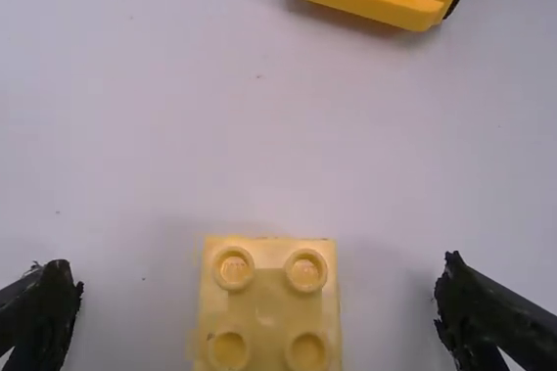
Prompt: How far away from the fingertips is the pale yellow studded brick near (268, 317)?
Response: 1.1 centimeters.

